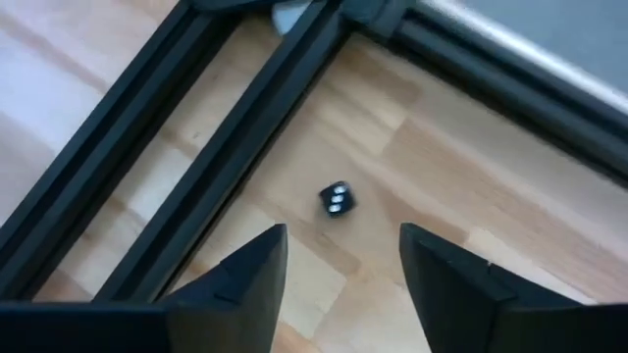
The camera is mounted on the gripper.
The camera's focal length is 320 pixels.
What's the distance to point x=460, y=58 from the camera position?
The depth is 5.6 inches.
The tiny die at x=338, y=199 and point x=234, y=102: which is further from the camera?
Point x=234, y=102, it's more distant.
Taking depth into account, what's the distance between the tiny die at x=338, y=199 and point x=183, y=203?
About 2.7 inches, straight-line.
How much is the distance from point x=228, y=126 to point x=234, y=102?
About 1.1 inches apart.
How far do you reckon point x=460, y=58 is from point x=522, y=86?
It's about 1.2 inches.
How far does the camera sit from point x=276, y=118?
Somewhere near 5.6 inches.
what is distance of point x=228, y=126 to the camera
Roughly 5.6 inches from the viewpoint.
